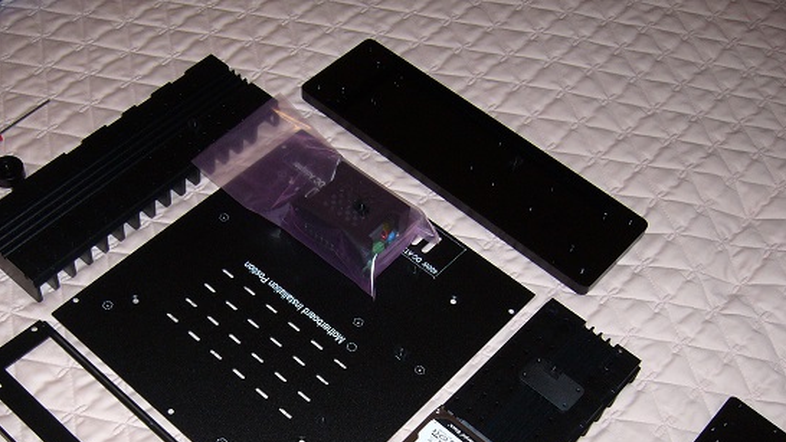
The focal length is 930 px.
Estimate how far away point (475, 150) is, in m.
0.870
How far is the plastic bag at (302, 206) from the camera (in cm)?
82.8
